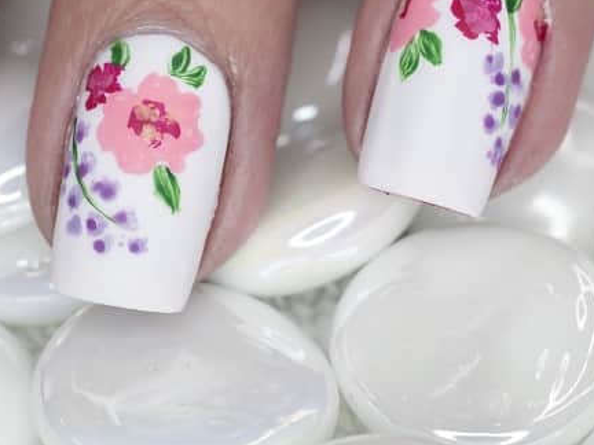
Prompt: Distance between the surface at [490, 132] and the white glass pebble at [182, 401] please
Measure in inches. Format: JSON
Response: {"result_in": 1.0}

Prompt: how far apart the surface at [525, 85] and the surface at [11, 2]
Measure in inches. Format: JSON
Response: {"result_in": 1.6}

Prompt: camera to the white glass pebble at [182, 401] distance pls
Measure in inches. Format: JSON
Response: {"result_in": 5.6}

